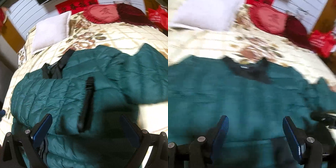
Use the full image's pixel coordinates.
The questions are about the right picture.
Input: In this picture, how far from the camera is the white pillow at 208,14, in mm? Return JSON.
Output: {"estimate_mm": 534}
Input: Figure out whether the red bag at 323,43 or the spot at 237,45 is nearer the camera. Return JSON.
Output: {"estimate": "spot at 237,45"}
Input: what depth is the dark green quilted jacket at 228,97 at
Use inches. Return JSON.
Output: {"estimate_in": 10.2}
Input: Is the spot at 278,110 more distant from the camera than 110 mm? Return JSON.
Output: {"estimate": true}
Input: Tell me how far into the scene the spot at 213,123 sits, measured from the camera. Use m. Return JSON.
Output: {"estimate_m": 0.198}
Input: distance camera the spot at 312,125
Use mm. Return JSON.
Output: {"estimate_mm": 271}
